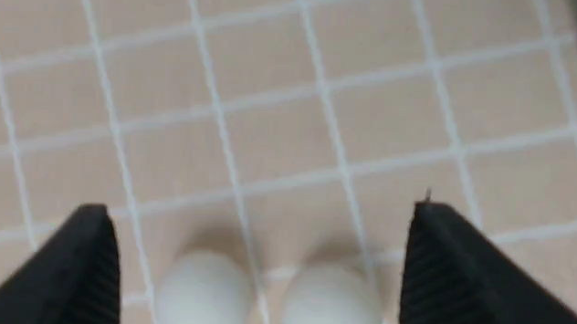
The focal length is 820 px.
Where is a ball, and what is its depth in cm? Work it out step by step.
Pixel: (204, 299)
Edges: (161, 281), (246, 323)
Apparent size = √((246 - 161)² + (323 - 281)²) = 95 px
Actual size ≈ 4.0 cm
Depth = focal length × actual size / apparent size = 820 × 4.0 / 95 = 34.5 cm
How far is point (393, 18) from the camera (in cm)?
35.7
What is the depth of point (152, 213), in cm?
36.4
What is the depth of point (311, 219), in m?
0.35
